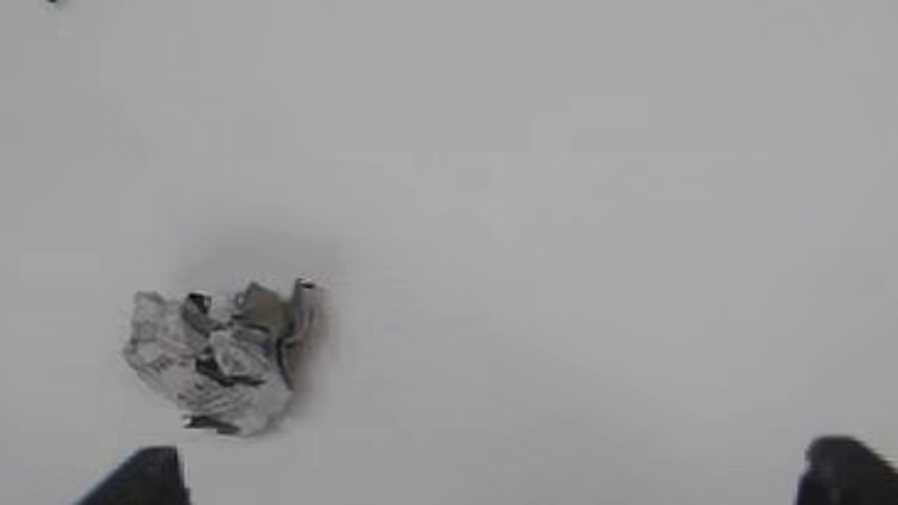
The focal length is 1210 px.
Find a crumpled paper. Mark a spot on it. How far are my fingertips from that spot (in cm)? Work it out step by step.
Where the fingertips would meet: pixel (485, 477), depth ≈ 12.1 cm
Crumpled paper: pixel (225, 358), depth ≈ 31.7 cm
Ahead = object depth - fingertip depth = 31.7 - 12.1 = 19.6 cm
Right of the fingertips ≈ -7.0 cm
Down from the fingertips ≈ 1.0 cm
Distance = √(ahead² + right² + down²) = √(19.6² + (-7.0)² + 1.0²) = 20.8 cm
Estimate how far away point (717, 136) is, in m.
0.347
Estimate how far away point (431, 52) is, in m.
0.356
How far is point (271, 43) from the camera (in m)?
0.360
